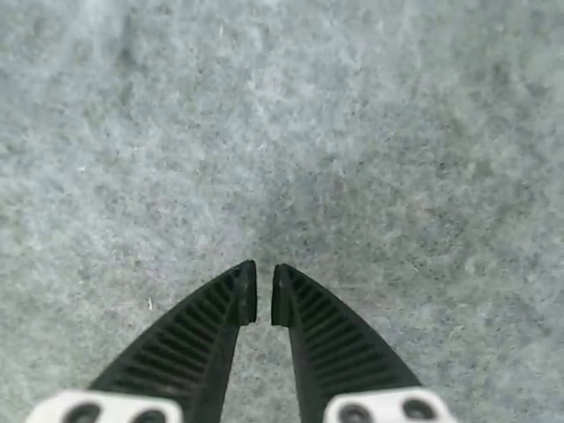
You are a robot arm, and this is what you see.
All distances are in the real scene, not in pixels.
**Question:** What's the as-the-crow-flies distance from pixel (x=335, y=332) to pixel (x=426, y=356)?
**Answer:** ~0.067m.

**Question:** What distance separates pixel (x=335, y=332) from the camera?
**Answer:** ~0.095m.

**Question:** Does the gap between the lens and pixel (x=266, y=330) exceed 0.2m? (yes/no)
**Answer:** No.

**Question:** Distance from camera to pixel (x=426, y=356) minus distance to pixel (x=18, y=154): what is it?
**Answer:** ~0.026m.

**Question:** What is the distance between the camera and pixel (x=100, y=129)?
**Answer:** ~0.119m.

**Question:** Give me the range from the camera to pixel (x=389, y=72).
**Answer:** ~0.120m.

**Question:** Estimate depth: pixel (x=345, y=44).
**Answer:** ~0.117m.

